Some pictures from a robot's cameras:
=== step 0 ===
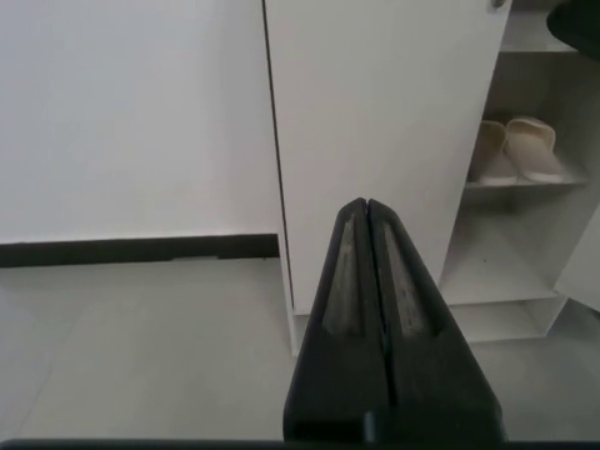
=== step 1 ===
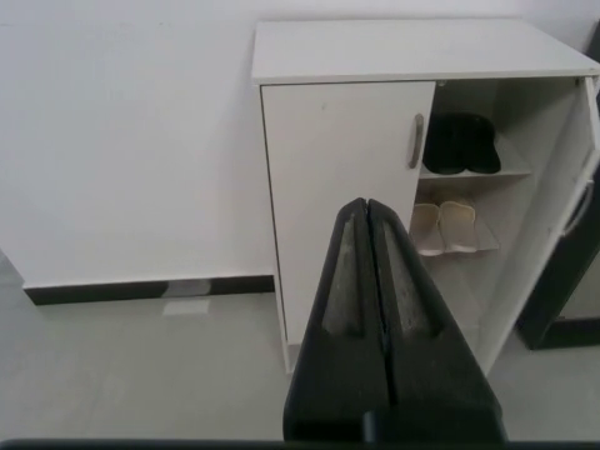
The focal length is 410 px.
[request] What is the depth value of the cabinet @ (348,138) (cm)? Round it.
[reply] 58 cm
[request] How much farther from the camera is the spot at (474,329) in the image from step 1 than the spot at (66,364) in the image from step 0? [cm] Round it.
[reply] 14 cm
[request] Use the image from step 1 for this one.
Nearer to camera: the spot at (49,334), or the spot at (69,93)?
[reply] the spot at (69,93)
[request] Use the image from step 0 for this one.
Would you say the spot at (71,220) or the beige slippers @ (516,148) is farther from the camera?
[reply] the spot at (71,220)
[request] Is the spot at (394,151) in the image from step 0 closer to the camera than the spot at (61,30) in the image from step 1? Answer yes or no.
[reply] yes
